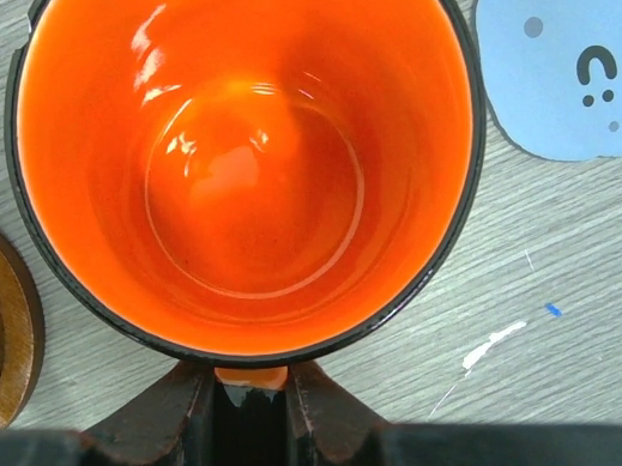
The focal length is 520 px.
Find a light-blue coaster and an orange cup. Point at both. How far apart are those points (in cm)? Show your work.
Light-blue coaster: at (595, 54), depth: about 18.6 cm
Orange cup: at (245, 123), depth: about 13.9 cm
Gap in the image plane: about 13.2 cm
Depth gap = 18.6 - 13.9 = 4.7 cm
Distance = sqrt(gap in the image plane^2 + depth gap^2) = sqrt(13.2^2 + 4.7^2) = 14.0 cm
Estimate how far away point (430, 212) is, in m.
0.104
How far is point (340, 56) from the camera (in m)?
0.121
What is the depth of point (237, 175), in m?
0.141
